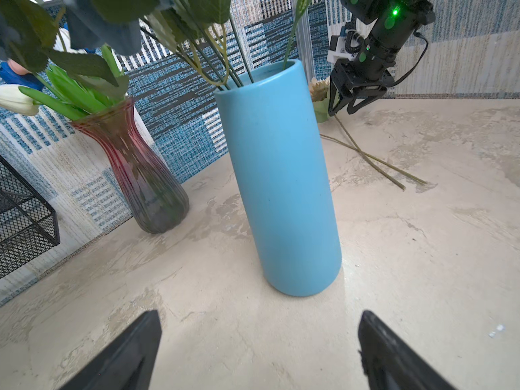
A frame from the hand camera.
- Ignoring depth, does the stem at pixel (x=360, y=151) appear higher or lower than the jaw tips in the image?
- higher
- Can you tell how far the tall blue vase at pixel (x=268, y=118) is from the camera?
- approx. 15.8 centimeters
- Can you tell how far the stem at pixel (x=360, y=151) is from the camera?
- approx. 44.6 centimeters
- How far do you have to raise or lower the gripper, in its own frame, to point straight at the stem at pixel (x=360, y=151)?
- 4.1 centimeters down
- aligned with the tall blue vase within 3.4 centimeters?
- no
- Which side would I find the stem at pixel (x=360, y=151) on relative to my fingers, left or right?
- right
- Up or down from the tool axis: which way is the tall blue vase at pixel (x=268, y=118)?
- up
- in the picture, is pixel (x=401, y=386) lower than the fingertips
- yes
